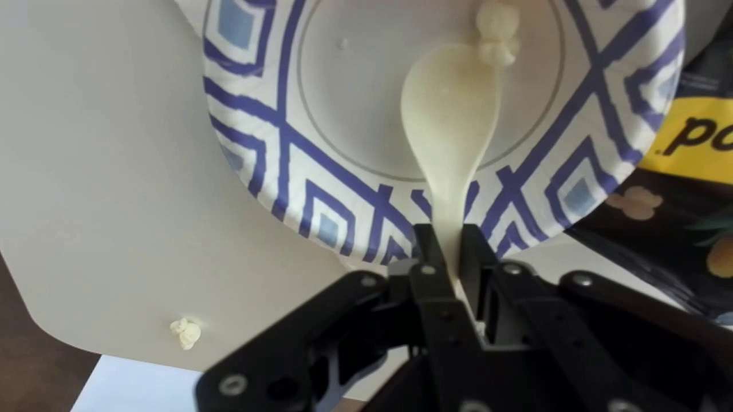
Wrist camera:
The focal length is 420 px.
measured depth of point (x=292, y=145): 6.6 inches
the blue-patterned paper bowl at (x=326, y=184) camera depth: 7.1 inches
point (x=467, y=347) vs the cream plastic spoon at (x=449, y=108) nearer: point (x=467, y=347)
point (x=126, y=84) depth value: 7.0 inches
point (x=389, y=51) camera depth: 6.3 inches
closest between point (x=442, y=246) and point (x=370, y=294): point (x=370, y=294)
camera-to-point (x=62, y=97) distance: 7.2 inches
